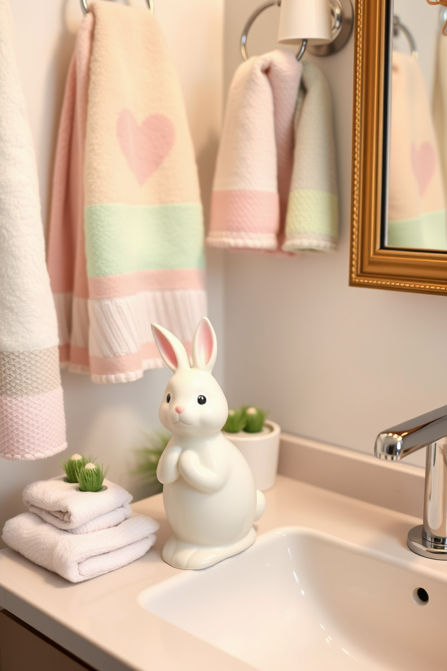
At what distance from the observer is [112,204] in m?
1.00

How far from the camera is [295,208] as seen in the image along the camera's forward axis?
42.9 inches

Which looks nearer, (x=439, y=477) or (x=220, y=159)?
(x=439, y=477)

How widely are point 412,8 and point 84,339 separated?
645 mm

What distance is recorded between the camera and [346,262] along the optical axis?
1.14 m

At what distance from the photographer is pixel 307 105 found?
43.0 inches

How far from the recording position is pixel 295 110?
1.12 meters

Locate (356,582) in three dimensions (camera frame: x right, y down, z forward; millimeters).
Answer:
(181, 334, 981)

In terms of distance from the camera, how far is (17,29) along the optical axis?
1.00 m

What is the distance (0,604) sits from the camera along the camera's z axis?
880 millimetres

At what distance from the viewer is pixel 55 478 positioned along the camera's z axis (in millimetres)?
994

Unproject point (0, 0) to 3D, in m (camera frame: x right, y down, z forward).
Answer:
(-0.27, -0.40, 0.88)

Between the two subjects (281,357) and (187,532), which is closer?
(187,532)

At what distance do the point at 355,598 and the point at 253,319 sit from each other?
52 cm

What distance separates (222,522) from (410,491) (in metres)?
0.32

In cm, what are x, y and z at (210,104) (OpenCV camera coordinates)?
(-2, -40, 127)

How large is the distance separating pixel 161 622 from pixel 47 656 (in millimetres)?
153

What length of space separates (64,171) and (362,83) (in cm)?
44

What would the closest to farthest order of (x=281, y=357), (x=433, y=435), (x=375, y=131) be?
(x=433, y=435)
(x=375, y=131)
(x=281, y=357)

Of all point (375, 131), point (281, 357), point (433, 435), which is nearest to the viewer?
point (433, 435)

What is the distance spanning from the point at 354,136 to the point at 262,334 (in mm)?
394

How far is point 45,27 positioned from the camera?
3.38 ft

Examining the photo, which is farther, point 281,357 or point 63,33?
point 281,357
